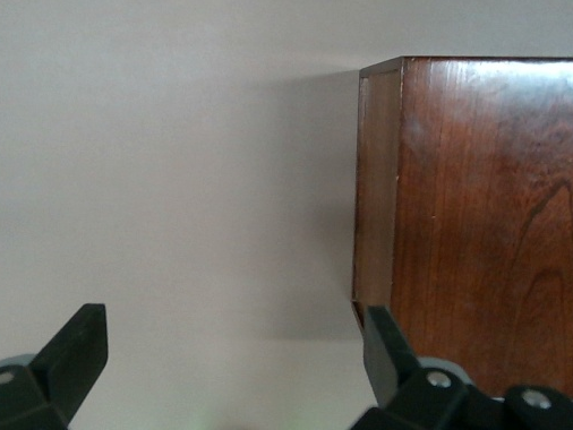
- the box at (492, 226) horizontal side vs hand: Right.
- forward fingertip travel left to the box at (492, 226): 25.5 cm.
